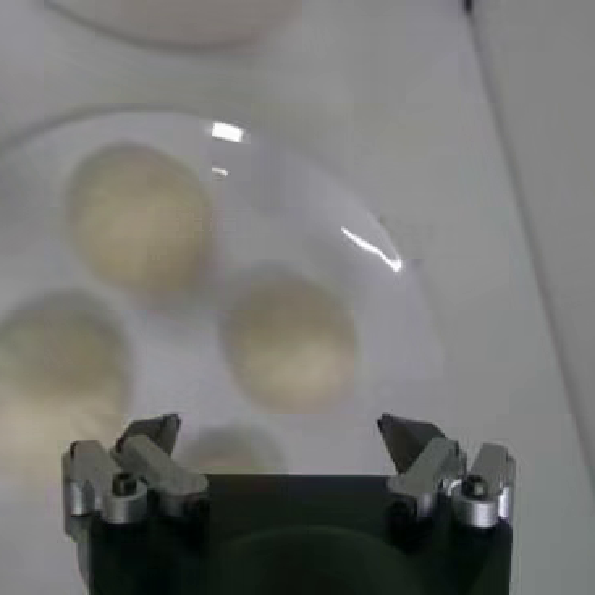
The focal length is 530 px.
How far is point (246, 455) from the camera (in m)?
0.300
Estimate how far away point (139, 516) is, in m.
0.142
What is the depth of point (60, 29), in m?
0.322
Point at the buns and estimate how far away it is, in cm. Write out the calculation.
Position in the image: (288, 335)
Endpoints: (243, 297), (340, 394)
Size in pixels = sqrt((340 - 243)**2 + (394 - 297)**2) = 137 px
Actual size ~ 8.4 cm
Depth = focal length * actual size / size in pixels = 530 * 8.4 / 137 = 32.5 cm
